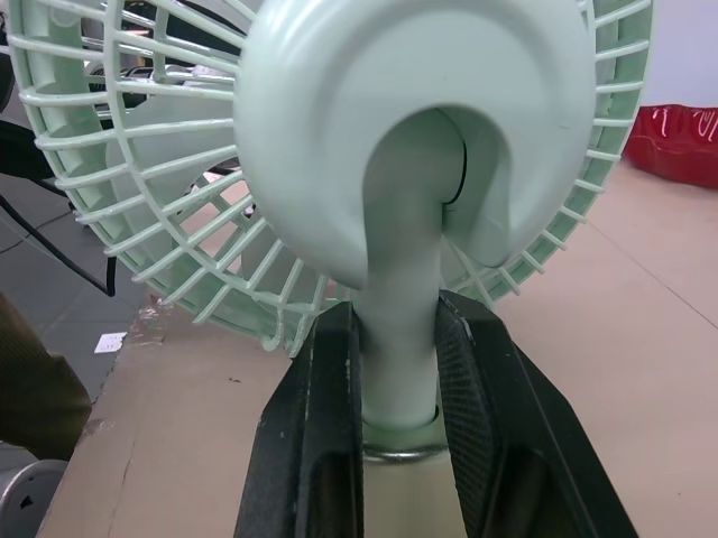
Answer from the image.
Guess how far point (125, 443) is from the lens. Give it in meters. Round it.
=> 0.21 m
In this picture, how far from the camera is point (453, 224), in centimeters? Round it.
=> 8 cm
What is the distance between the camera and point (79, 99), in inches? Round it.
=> 3 in
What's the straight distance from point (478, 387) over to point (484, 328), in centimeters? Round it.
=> 1 cm
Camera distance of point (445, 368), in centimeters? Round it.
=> 8 cm
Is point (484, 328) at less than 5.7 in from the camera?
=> yes
